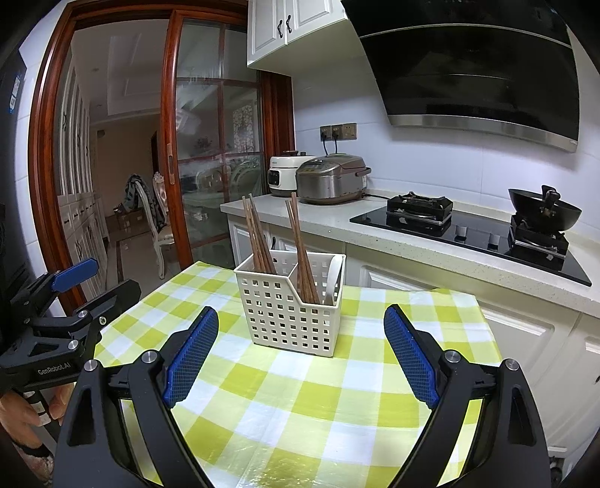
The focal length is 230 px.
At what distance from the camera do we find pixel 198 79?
3.291 feet

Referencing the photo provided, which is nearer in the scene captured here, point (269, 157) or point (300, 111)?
point (300, 111)

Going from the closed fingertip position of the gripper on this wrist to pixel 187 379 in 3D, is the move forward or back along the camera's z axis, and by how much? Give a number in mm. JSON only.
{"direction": "back", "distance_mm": 50}

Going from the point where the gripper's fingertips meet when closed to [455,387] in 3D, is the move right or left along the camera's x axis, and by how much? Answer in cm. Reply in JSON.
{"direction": "right", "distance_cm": 5.5}

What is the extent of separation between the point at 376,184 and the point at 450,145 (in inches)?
18.32

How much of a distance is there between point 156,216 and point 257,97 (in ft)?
5.214

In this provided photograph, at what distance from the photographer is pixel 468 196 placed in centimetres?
83.1

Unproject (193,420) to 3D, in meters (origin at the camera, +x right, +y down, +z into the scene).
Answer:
(-0.147, 0.234, 0.225)

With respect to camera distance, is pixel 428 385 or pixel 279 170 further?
pixel 279 170

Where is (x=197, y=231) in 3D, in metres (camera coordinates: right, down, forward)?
(-0.625, -0.105, 1.294)

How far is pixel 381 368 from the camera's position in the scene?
311 mm

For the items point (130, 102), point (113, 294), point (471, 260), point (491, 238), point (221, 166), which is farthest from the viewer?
point (130, 102)

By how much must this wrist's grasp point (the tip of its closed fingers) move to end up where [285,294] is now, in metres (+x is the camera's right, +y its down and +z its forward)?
(-0.022, 0.027, 0.183)

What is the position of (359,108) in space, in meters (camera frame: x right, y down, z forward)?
(0.317, -0.761, 1.072)

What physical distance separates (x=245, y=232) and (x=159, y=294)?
0.656 metres

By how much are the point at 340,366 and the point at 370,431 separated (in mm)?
124

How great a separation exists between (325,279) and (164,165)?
1.131m

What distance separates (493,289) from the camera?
39.7 cm

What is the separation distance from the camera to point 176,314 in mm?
455

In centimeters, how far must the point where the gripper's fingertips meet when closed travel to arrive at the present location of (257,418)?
22.4

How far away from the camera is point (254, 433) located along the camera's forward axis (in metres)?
0.217

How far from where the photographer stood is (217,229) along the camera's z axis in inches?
55.22

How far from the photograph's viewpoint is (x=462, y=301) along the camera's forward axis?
17.08 inches

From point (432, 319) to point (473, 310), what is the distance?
117mm

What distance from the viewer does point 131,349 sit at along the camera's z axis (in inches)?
13.20

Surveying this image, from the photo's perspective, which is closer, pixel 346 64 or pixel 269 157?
pixel 346 64

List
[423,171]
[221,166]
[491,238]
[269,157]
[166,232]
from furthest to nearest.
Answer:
1. [166,232]
2. [269,157]
3. [221,166]
4. [423,171]
5. [491,238]
